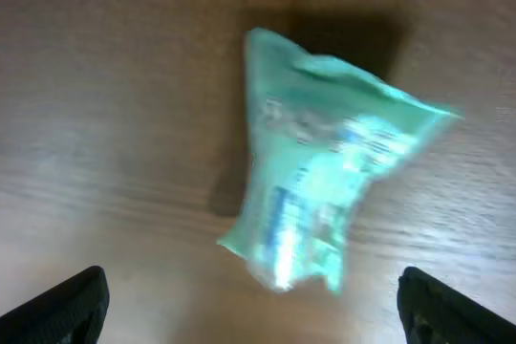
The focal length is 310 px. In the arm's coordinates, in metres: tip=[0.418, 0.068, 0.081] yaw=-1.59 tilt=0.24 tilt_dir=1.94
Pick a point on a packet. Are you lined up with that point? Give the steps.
Packet: pixel (329, 206)
Going straight down, the gripper lands at: (270, 206)
Error right in the image ≈ 0.024 m
Error up in the image ≈ 0.000 m
Image right, in the arm's axes = (cos(yaw), sin(yaw)) = (cos(-1.59), sin(-1.59)) = (-0.019, -1.000)
Image up, in the arm's axes = (-sin(yaw), cos(yaw)) = (1.000, -0.019)
Move = error right × image right + error up × image up = 0.024 × (-0.019, -1.000) + 0.000 × (1.000, -0.019) = (0.000, -0.024) m
Goal = tip + move = (0.418, 0.068) + (0.000, -0.024) = (0.418, 0.044) m
Length of the move = √(0.000² + (-0.024)²) = 0.024 m
Lined up (within 0.02 m)? 0.024 ≥ 0.02, so no
